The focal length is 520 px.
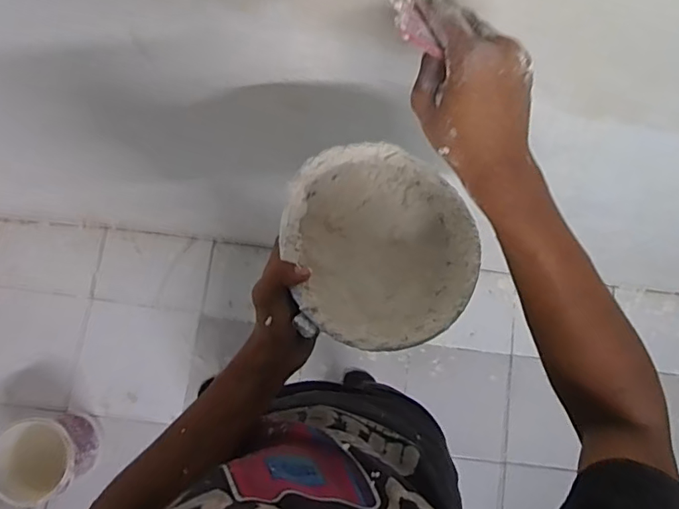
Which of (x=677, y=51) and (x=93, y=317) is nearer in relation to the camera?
(x=677, y=51)

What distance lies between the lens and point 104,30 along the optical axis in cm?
55.3

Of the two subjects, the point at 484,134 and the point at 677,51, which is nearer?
the point at 484,134

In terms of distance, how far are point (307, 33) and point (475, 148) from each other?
26.6cm

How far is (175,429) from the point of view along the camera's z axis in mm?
456

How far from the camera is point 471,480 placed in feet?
4.561

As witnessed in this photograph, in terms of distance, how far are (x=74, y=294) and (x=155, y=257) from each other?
221mm

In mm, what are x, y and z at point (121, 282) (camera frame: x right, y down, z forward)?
(-572, 74, 1404)

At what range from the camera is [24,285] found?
1.369m

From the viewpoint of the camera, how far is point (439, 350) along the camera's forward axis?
4.570 ft

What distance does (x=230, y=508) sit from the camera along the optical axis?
316mm

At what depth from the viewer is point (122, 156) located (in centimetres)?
110.0

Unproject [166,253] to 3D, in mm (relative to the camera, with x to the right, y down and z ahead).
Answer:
(-457, -3, 1408)

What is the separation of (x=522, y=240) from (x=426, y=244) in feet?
0.610

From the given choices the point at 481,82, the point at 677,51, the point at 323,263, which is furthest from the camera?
the point at 677,51

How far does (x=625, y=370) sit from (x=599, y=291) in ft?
0.194

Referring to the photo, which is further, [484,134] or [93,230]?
[93,230]

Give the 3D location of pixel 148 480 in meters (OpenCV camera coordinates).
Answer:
(-0.157, 0.186, 0.437)

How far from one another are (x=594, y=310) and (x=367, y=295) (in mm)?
227

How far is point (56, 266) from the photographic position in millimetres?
1383

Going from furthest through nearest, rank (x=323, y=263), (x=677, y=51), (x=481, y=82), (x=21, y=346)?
(x=21, y=346)
(x=677, y=51)
(x=323, y=263)
(x=481, y=82)

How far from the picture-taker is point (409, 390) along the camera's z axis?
1.375 metres

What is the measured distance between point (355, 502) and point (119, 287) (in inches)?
47.95
